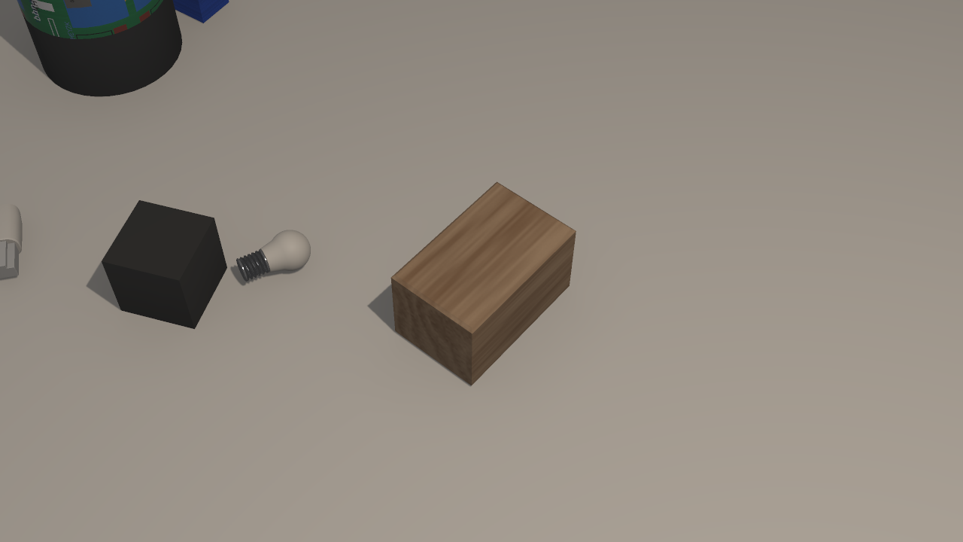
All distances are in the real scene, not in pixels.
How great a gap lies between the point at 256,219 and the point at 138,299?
74 millimetres

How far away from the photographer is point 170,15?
61.7cm

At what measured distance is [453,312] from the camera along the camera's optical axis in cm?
48.1

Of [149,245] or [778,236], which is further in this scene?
[778,236]

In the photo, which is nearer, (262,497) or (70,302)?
(262,497)

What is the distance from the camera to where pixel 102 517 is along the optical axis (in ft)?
1.542

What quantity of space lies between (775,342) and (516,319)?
0.120 metres

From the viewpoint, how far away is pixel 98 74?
1.983 ft

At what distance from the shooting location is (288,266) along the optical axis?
0.537 meters

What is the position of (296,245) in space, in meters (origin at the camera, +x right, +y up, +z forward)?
(-0.085, 0.012, 0.535)

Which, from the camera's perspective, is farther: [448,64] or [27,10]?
[448,64]

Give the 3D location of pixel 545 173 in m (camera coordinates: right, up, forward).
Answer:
(0.032, 0.049, 0.588)

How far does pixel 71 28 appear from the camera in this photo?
0.579 meters

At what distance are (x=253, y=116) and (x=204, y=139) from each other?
0.095 ft

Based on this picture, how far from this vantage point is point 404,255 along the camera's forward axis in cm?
55.4

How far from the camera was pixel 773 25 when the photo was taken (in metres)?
0.659

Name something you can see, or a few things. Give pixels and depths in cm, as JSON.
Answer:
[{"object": "cube", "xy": [165, 263], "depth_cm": 50.3}, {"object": "block", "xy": [482, 281], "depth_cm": 49.1}]

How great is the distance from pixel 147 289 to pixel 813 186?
0.327 m
